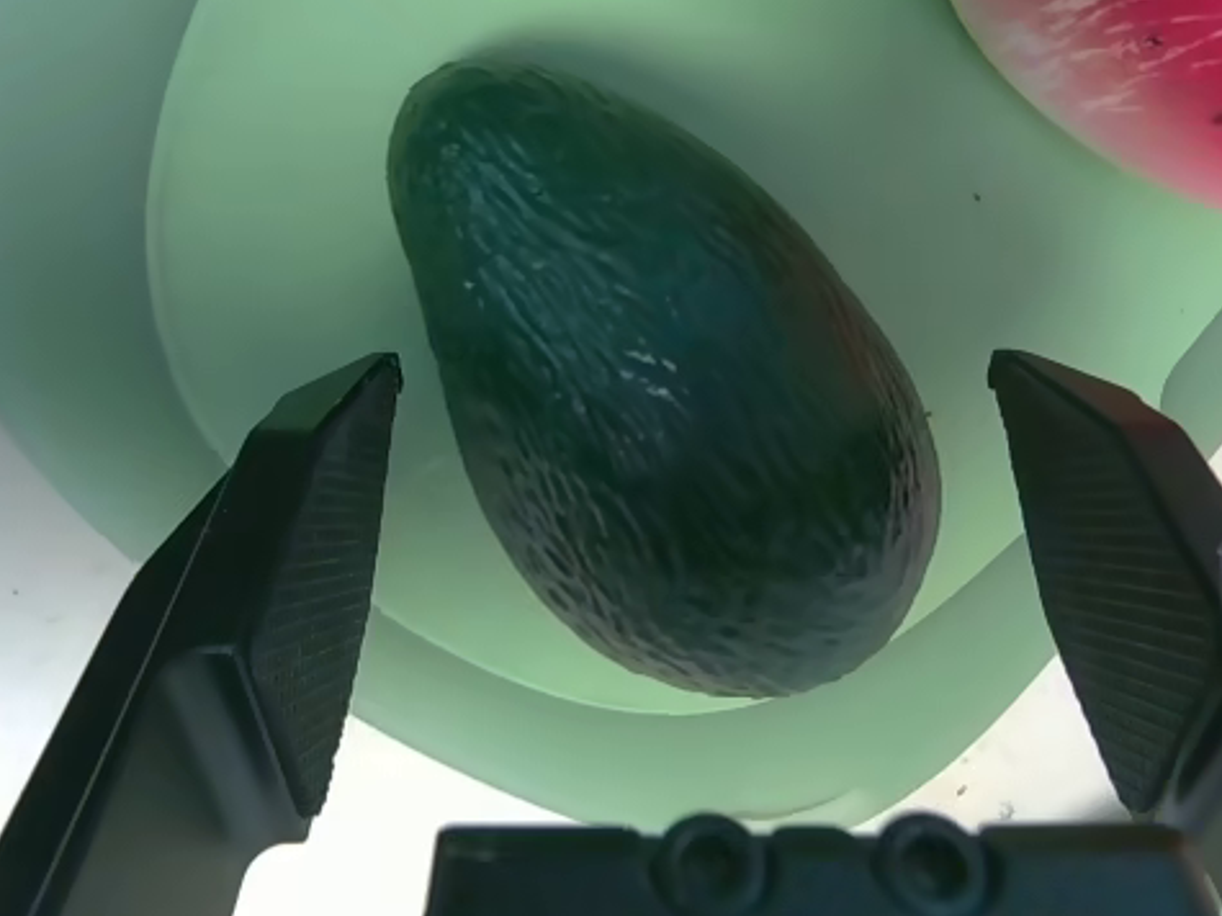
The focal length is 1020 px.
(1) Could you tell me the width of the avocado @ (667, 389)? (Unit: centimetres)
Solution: 5.2 centimetres
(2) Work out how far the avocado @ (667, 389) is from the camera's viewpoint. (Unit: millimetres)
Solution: 110 millimetres
